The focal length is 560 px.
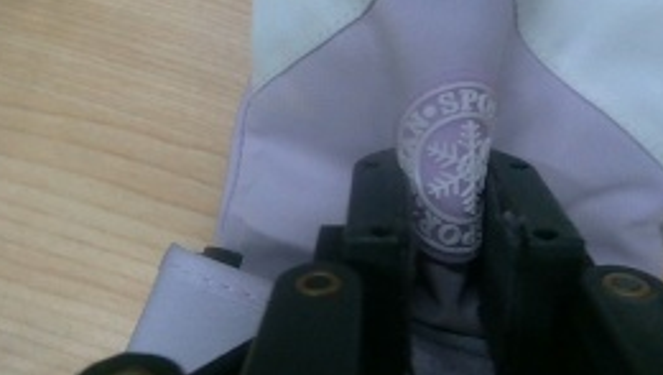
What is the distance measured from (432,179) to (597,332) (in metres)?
0.04

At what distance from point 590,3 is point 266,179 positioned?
69 mm

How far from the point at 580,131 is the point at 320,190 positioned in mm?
51

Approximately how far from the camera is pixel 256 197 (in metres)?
0.12

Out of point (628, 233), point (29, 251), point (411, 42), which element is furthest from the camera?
point (29, 251)

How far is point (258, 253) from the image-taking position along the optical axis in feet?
0.38

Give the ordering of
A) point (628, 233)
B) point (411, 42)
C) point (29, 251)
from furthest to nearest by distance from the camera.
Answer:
point (29, 251) → point (628, 233) → point (411, 42)

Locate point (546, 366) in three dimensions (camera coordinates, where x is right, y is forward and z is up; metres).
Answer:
(0.029, 0.073, -0.024)

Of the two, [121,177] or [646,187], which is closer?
[646,187]

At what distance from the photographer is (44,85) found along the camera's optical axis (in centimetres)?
19.7

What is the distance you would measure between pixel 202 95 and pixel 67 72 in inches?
1.94

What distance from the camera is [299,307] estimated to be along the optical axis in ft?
0.22

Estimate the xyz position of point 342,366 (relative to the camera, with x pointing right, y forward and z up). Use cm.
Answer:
(0.1, 5.7, -1.8)

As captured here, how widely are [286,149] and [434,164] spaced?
0.113 ft

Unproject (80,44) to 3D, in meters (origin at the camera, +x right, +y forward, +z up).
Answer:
(-0.086, 0.198, 0.049)

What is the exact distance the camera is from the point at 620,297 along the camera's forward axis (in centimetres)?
6.5

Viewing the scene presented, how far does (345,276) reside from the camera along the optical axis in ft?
0.23

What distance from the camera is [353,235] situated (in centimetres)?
7.5

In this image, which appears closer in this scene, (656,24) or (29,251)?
(656,24)

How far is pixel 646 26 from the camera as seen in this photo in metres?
0.09

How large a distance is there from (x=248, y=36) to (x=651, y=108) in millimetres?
131

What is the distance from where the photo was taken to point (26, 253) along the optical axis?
7.17 inches

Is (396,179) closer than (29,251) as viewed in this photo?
Yes
